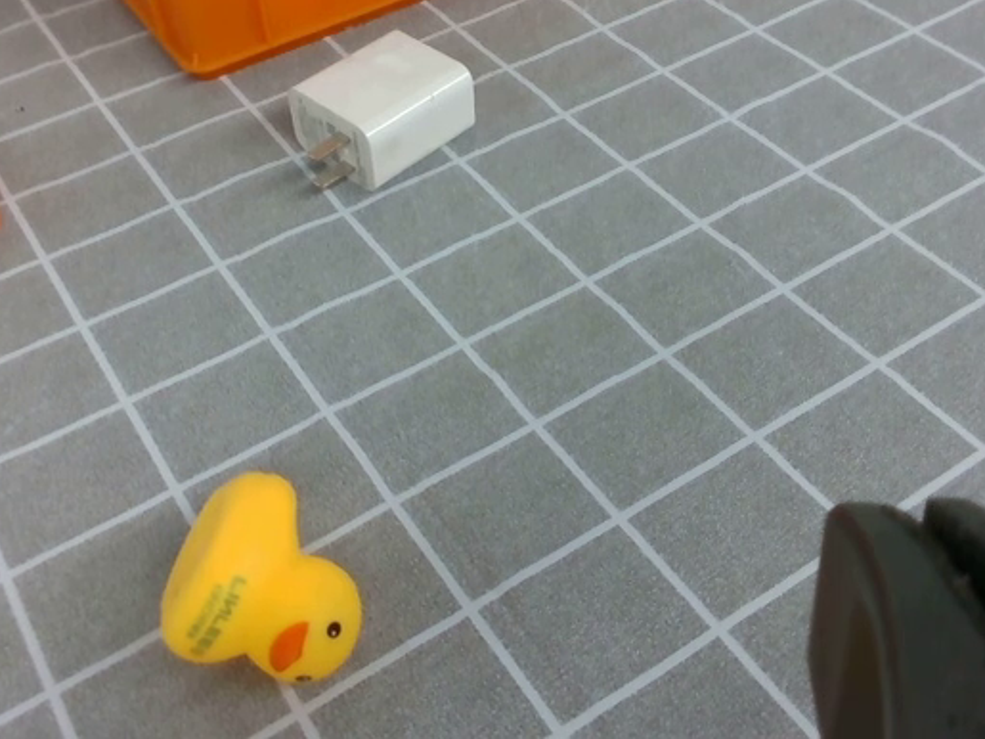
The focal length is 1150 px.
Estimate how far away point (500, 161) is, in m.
0.434
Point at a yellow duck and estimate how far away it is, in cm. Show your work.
Location: (245, 594)
Edges: (177, 556), (359, 595)
Apparent span = √((359 - 177)² + (595 - 556)²) = 186 px
Actual span ≈ 4.4 cm
Distance from the camera = focal length × actual span / apparent span = 1150 × 4.4 / 186 = 27.2 cm
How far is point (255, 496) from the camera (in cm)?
27.6
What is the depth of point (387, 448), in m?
0.336
